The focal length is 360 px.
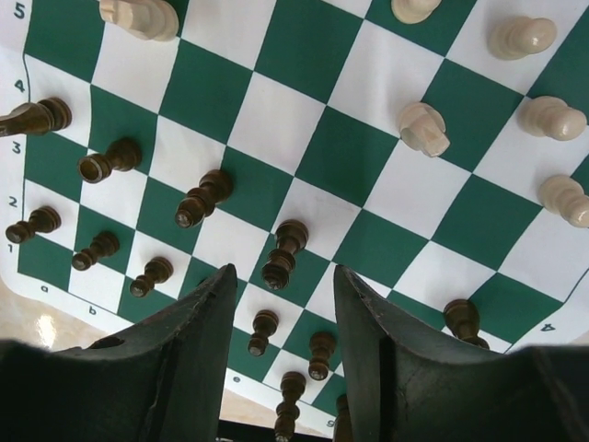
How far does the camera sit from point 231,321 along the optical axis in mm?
134

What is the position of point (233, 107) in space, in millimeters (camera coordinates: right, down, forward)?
(-29, -56, 172)

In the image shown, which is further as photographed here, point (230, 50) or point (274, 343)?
point (274, 343)

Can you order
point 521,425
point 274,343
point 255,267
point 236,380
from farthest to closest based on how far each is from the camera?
point 236,380 > point 274,343 > point 255,267 > point 521,425

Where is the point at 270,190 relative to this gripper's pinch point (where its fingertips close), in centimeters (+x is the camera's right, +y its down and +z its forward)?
(-0.9, -3.8, 3.7)

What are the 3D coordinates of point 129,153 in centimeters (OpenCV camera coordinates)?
(-8.5, -3.6, 18.5)

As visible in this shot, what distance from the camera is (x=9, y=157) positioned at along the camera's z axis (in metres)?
0.210

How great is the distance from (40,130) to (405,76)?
17.4 centimetres

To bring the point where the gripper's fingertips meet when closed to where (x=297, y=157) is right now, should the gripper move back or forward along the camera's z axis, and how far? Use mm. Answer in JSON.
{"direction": "forward", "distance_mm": 26}

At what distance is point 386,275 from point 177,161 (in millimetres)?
127

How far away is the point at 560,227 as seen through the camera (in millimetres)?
167

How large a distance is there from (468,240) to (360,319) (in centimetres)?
10.7

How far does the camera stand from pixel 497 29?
137mm

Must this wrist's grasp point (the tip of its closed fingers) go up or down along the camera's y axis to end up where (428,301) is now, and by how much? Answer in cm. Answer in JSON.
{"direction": "down", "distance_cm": 2.2}

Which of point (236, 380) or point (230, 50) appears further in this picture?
point (236, 380)

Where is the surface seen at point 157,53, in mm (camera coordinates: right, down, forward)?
(-64, -80, 168)

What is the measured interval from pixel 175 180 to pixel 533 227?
18.1 cm

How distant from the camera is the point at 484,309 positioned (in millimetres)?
192

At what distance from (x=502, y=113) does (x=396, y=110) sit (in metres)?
0.044

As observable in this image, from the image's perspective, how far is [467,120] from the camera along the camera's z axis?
0.511 ft

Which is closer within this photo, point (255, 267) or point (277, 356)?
point (255, 267)

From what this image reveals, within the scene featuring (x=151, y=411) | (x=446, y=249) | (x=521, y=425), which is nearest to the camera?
(x=521, y=425)

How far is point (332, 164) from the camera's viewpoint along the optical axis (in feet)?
0.570

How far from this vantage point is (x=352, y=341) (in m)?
0.108

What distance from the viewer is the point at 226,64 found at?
165mm

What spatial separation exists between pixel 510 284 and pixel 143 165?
20.3cm

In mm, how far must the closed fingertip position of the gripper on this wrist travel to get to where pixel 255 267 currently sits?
63
